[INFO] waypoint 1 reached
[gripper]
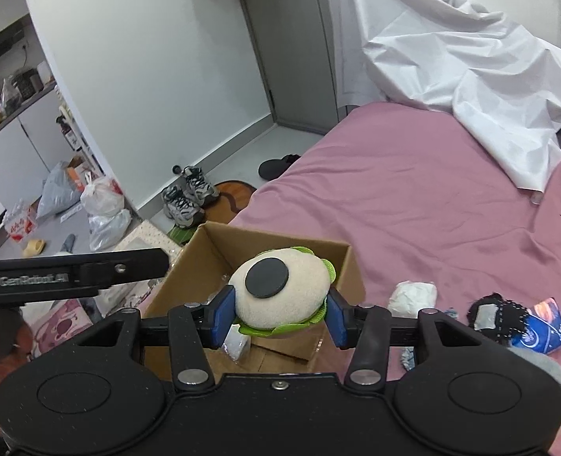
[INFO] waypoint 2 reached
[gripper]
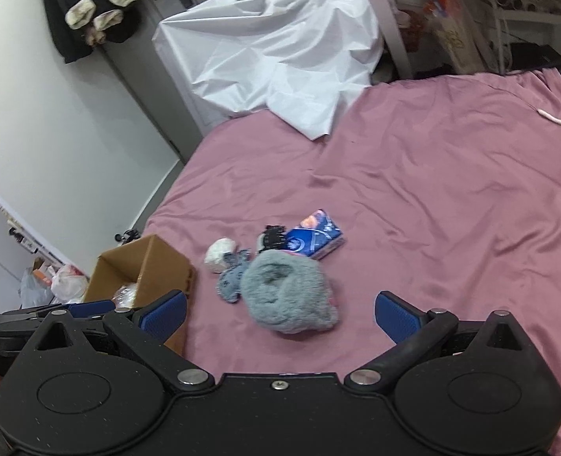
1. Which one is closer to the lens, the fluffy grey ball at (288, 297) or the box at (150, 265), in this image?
the fluffy grey ball
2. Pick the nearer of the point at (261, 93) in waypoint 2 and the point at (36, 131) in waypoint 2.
the point at (261, 93) in waypoint 2
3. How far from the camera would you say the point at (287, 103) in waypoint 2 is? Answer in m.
about 0.607 m
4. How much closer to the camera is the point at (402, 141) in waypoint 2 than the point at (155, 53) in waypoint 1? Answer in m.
0.617 m
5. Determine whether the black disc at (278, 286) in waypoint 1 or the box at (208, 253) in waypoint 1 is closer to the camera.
the black disc
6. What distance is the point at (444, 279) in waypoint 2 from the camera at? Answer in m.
about 0.231 m
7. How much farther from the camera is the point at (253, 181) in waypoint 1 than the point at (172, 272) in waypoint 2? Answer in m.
0.911 m
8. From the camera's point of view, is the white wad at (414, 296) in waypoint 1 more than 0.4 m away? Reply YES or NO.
NO
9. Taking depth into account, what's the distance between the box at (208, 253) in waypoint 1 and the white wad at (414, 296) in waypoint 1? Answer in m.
about 0.207 m
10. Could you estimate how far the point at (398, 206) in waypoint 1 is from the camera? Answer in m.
about 0.361 m
